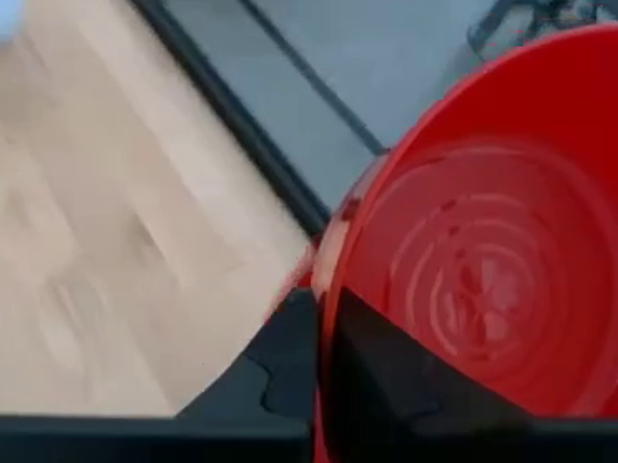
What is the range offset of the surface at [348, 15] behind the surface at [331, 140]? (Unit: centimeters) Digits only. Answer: 53
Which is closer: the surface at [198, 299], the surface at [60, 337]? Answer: surface at [60, 337]
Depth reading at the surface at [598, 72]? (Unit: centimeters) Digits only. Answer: 13
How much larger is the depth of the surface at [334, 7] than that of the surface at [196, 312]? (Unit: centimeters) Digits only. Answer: 215
